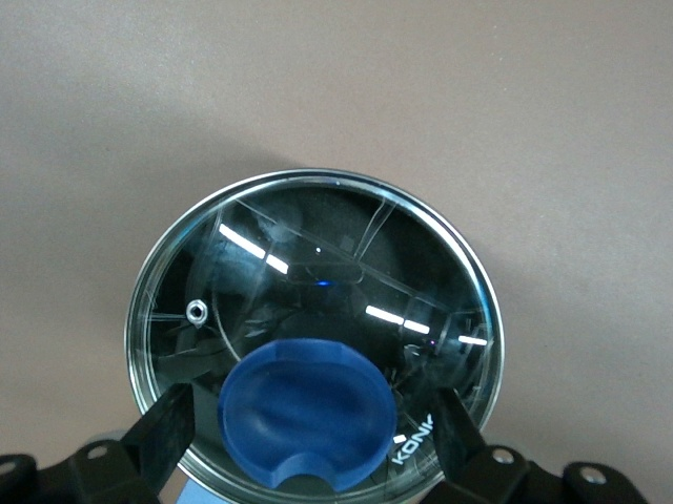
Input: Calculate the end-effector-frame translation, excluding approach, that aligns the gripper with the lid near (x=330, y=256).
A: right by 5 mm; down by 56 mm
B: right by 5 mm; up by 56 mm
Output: B
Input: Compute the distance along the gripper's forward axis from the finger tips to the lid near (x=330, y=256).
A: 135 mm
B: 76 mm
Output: B
